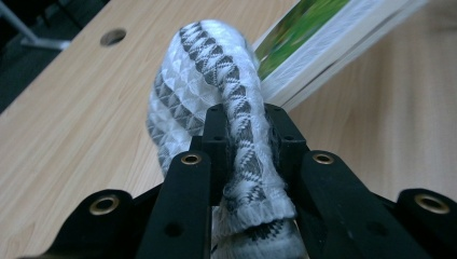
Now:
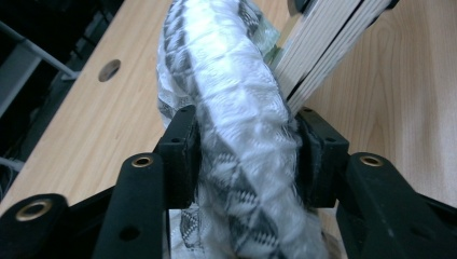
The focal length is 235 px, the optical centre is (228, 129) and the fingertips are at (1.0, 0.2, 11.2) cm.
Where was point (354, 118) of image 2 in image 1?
[335, 111]
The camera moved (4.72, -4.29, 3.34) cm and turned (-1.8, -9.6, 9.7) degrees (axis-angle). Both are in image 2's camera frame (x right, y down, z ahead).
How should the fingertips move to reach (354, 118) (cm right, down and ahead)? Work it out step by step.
Match in image 1: (335, 111)
Lens distortion: small
With the camera's turn undone = (335, 111) rotated by (1.8, 9.6, -9.7) degrees = (381, 78)
Disparity in y = 78 − 118 = -40 px
Pixels from centre = 78 − 129 = -51 px
Depth = (focal length × move down − pixels from centre × move ahead) ÷ disparity = (235 × (-4.29) − (-51) × 3.34) ÷ (-40) = (-1008.15 − (-170.34)) ÷ (-40) = -837.81 ÷ (-40) = 20.9 cm
Right of the camera = (x − centre x) × depth ÷ focal length = (354 − 228) × 20.9 ÷ 235 = 11.2 cm
Down from the camera = (y − centre y) × depth ÷ focal length = (118 − 129) × 20.9 ÷ 235 = -1.0 cm
From the fingertips = (right, down, depth) − fingertips = (11.2, -1.0, 20.9) − (1.0, 0.2, 11.2) = (10.2, -1.2, 9.7) cm
If I closed now, would that point be between the fingertips? no
